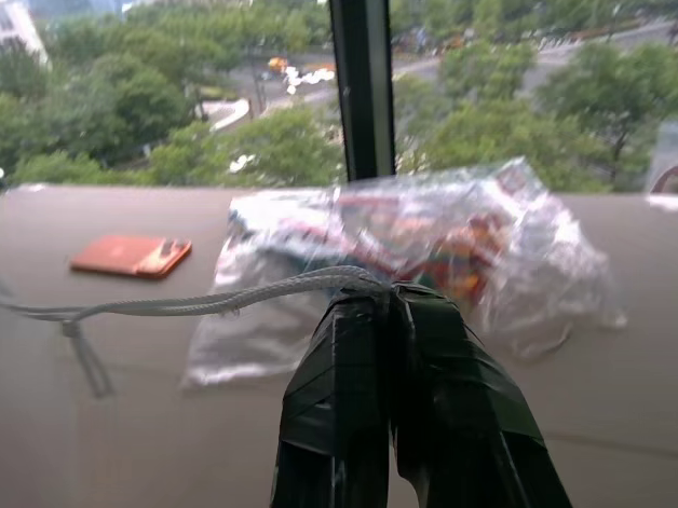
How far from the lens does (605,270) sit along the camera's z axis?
1.255 ft

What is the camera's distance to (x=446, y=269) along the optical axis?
39.1 centimetres

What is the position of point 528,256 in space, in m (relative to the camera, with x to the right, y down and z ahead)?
(0.174, 0.002, 0.401)

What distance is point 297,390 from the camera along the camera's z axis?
0.068 meters

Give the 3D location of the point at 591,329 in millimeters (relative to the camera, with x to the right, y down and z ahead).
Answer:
(206, 62, 355)

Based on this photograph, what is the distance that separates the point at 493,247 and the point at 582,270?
0.077 meters

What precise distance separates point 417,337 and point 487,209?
418 mm

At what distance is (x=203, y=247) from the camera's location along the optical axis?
549mm

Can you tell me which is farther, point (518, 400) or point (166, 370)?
point (166, 370)

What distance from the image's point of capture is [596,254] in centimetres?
39.4

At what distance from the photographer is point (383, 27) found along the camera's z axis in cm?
62.2

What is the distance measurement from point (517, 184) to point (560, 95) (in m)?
0.593

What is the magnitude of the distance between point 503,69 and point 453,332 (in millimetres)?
1021

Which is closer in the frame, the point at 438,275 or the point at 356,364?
the point at 356,364

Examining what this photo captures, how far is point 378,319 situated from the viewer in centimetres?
8.2

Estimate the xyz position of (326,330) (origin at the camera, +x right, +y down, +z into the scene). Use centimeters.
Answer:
(-0.2, 1.4, 7.8)

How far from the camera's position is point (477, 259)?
0.398 meters

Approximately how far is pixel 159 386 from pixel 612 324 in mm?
382

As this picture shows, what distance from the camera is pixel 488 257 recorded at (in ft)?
1.315

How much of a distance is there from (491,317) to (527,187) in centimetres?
19.9
